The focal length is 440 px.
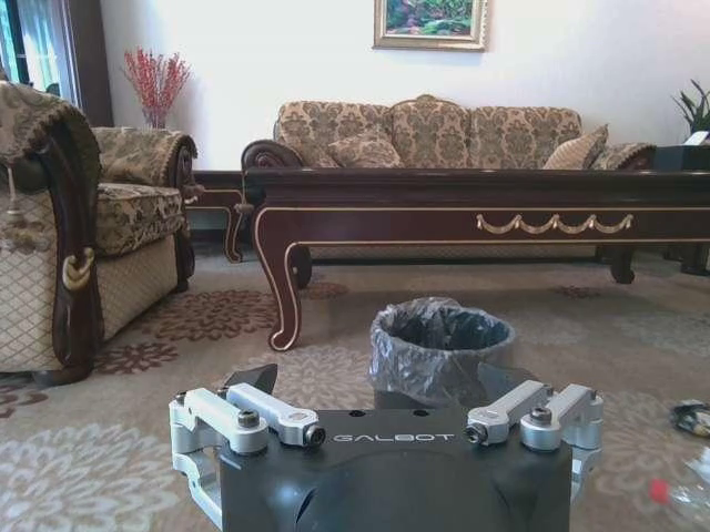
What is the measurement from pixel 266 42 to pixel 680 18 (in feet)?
9.58

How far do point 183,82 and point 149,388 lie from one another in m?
2.56

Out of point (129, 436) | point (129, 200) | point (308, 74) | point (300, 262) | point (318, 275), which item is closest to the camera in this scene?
point (129, 436)

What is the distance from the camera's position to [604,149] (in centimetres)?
248.6

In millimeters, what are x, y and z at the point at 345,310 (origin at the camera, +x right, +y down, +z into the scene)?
(-44, 143, 1625)

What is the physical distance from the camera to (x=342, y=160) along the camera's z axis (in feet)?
8.26

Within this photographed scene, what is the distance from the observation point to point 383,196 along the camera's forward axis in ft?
3.83

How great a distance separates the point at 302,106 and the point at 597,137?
177.2cm

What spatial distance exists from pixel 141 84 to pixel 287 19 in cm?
105.2

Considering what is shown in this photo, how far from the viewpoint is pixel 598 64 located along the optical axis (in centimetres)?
311.9

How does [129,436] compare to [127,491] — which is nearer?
[127,491]

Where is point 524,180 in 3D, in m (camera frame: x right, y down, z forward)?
(0.444, -0.246, 1.163)

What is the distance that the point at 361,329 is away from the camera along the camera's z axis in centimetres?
142.5

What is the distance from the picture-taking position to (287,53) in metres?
2.98

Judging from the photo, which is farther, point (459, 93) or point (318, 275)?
point (459, 93)

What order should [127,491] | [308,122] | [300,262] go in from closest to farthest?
[127,491]
[300,262]
[308,122]

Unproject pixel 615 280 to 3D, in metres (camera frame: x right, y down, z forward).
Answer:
(1.232, 0.041, 2.083)

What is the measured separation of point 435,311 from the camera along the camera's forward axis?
0.79 m

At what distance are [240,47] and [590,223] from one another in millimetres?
2644

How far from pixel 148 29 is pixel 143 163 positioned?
1863 mm

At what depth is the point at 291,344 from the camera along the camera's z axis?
125.0 centimetres

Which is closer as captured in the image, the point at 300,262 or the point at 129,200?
the point at 129,200

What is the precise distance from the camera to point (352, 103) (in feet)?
9.31
